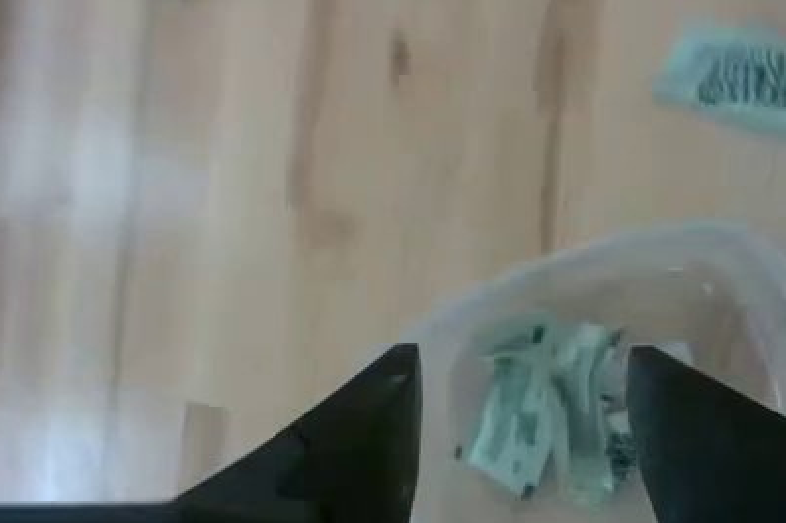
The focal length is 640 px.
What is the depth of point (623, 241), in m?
0.236
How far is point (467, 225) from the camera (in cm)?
25.6
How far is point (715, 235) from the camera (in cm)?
22.5
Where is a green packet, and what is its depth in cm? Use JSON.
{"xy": [767, 81], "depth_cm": 21.5}
